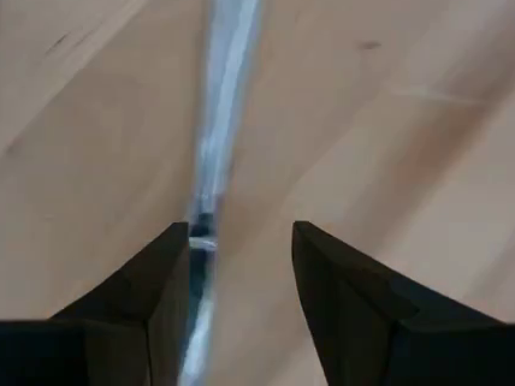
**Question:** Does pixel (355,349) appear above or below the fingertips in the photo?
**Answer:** In the photo, pixel (355,349) is below the fingertips.

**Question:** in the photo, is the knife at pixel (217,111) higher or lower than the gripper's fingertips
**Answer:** The knife at pixel (217,111) is higher in the photo.

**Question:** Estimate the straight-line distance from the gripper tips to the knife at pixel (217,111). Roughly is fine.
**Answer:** That's about 7 centimeters.

